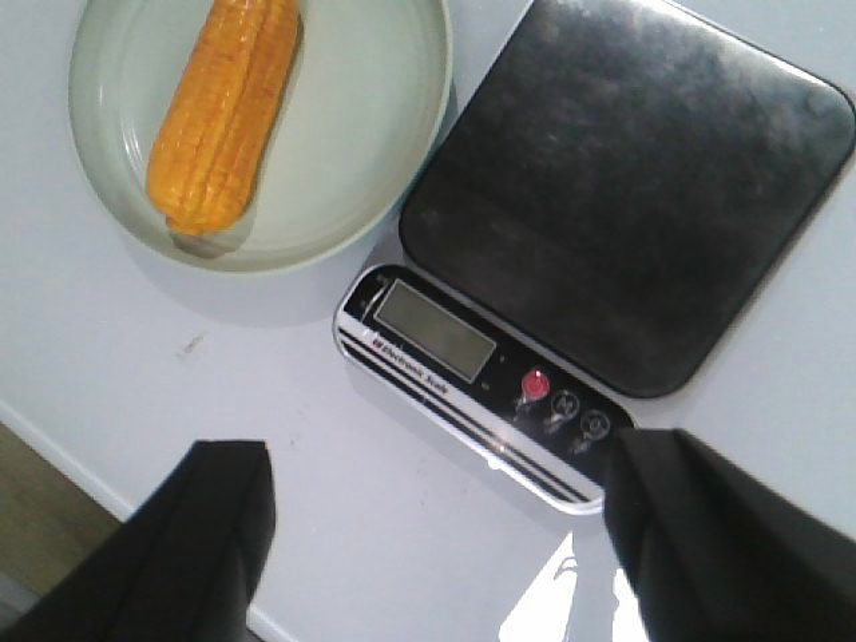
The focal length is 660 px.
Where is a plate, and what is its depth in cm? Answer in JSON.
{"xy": [367, 92], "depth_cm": 32.2}
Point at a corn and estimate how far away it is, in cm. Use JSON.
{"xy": [216, 130], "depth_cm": 29.6}
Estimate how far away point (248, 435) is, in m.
0.334
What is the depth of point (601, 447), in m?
0.274
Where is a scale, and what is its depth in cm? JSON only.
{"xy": [629, 174], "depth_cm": 26.3}
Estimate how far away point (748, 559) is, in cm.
8.0
